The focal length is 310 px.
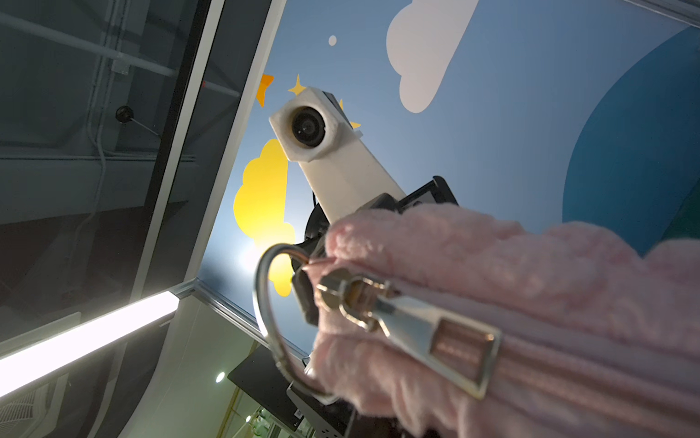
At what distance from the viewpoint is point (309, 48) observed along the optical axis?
77.9 cm

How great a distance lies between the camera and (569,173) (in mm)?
584

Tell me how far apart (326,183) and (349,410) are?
325mm

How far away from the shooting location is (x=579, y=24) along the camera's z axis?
54.8 cm

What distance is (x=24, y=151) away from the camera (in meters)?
1.96

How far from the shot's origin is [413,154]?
701 millimetres

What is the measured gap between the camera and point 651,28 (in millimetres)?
505

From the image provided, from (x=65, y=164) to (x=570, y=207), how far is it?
2.72 m

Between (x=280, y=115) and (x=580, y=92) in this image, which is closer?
(x=280, y=115)

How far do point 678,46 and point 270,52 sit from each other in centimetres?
87.2

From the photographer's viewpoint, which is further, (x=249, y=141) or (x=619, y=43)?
(x=249, y=141)

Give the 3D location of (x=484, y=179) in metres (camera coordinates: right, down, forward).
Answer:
(0.295, -0.080, 0.645)

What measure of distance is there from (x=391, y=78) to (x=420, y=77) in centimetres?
6.8

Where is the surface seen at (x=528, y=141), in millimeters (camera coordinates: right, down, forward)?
(372, -150, 606)

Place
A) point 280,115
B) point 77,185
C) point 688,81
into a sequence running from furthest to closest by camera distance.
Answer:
point 77,185
point 688,81
point 280,115

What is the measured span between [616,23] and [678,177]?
29.2 centimetres

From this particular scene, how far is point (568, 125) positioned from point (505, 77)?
0.15 m

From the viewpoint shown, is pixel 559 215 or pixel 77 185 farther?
pixel 77 185

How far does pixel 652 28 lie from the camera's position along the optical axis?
504 mm

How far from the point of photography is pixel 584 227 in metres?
0.08

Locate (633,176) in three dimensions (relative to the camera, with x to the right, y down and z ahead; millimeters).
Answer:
(549, -77, 542)

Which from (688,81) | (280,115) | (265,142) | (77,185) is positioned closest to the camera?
(280,115)

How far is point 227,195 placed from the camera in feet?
3.05
